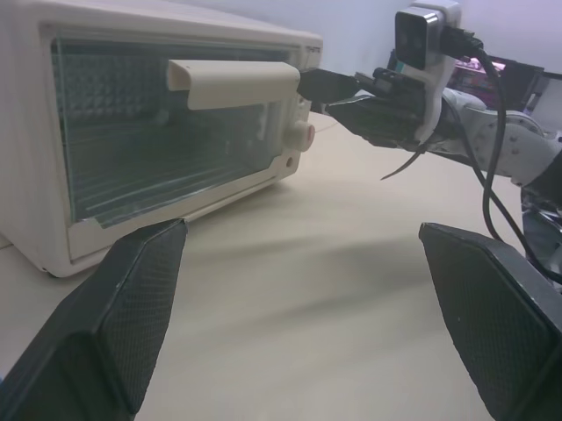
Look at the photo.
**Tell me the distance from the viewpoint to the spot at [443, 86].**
Maybe 274 mm.

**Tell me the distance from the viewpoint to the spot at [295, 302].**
Maybe 271 mm.

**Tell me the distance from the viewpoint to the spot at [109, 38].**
Maybe 188 mm.

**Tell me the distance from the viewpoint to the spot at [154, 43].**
Maybe 212 mm.

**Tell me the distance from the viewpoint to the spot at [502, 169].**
Maybe 313 mm.

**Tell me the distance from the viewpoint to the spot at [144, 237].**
Maybe 77 mm.

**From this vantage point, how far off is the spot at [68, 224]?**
The camera is 215 mm from the spot at [68, 224].

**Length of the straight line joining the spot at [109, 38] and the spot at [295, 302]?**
Roughly 214 mm in a straight line.

